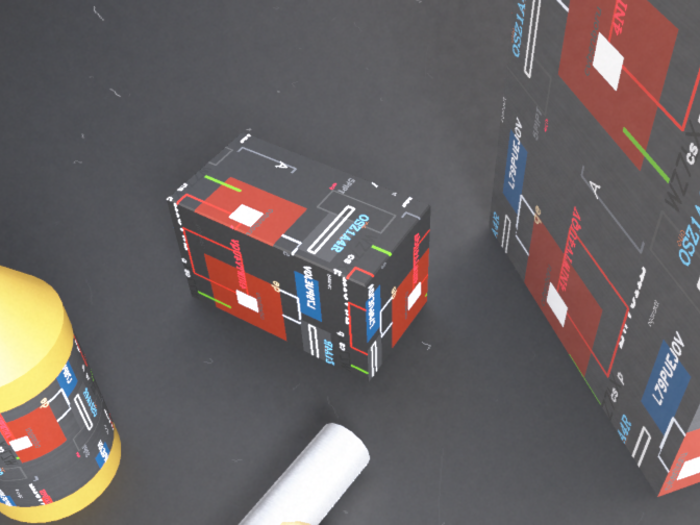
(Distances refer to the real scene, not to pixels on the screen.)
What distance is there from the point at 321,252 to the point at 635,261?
144 mm

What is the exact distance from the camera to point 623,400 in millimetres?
408

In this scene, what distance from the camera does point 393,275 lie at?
16.63 inches

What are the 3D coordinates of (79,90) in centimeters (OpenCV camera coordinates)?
(-19.6, -12.5, 63.9)

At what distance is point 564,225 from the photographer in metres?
0.42

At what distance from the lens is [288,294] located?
0.44 metres

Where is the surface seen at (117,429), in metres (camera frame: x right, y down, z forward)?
(-0.116, 0.083, 0.438)

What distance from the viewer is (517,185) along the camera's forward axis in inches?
18.44

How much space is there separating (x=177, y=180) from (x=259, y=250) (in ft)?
0.54

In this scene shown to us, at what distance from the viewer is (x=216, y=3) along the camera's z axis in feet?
2.35

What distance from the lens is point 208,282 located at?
0.47 m

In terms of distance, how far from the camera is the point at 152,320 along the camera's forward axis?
486 mm

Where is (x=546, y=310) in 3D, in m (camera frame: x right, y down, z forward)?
(0.108, 0.027, 0.472)

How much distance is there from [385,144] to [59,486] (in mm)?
306

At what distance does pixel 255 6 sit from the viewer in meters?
0.71

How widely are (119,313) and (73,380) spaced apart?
0.416 feet
